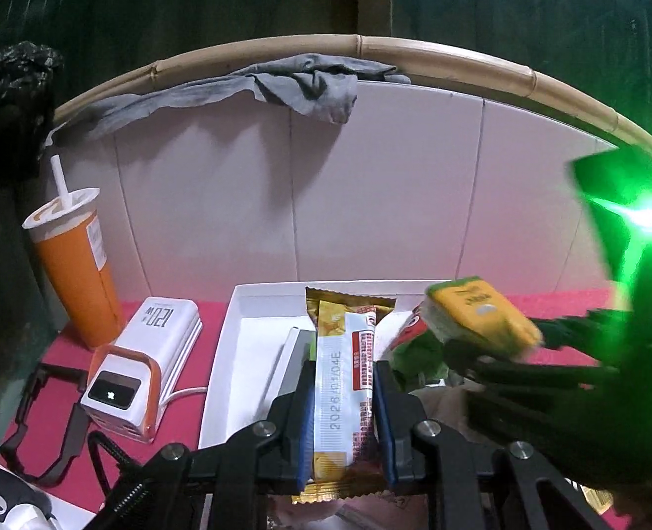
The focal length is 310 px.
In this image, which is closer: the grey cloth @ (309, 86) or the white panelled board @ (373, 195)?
the grey cloth
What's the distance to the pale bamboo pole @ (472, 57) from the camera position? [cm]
25.2 cm
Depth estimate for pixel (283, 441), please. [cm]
7.4 cm
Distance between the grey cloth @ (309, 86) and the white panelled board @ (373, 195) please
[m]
0.127 m
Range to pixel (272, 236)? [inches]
12.7 in
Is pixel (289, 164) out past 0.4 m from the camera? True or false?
false
